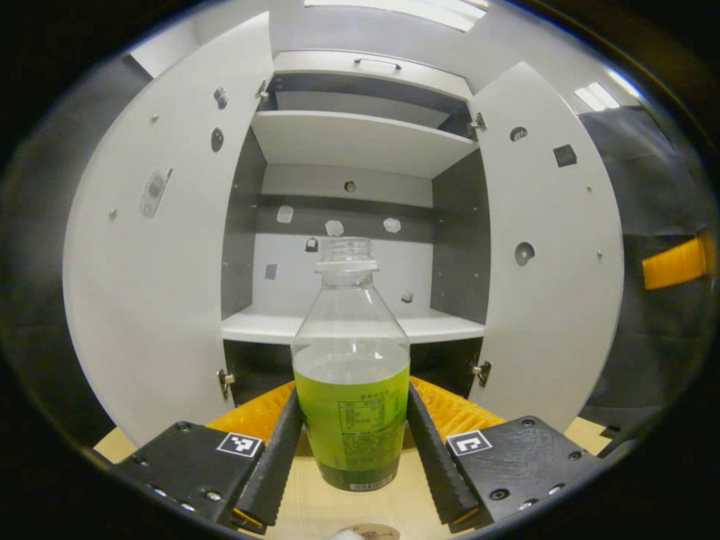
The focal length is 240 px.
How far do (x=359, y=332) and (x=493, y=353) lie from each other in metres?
0.357

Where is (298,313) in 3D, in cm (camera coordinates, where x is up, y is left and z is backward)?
(-10.9, 13.3, -50.3)

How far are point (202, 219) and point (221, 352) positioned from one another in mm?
212

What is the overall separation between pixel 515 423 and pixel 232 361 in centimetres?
39.6

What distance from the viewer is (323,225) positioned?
57.1cm

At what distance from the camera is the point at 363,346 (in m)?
0.100

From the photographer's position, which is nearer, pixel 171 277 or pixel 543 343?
pixel 171 277

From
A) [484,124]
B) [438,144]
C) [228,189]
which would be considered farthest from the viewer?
[438,144]

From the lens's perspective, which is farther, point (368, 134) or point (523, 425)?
point (368, 134)

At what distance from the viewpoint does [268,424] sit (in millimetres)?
85

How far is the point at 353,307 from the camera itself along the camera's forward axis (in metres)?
0.108

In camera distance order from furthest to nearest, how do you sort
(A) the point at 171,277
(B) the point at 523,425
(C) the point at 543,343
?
(C) the point at 543,343 → (A) the point at 171,277 → (B) the point at 523,425

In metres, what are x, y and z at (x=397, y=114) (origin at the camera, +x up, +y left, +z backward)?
(0.476, -0.103, -0.512)

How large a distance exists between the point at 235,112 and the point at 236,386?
19.64 inches

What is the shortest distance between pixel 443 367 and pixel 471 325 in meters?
0.163

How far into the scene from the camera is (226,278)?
0.358 metres

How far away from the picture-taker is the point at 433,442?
0.069 m

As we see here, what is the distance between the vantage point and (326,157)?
1.745 feet

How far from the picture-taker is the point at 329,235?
57.5cm

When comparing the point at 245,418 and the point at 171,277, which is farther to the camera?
the point at 171,277

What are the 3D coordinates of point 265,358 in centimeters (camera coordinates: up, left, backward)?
(-24.8, 23.3, -52.5)

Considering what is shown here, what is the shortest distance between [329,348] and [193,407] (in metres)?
0.228

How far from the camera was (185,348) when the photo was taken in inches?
7.46
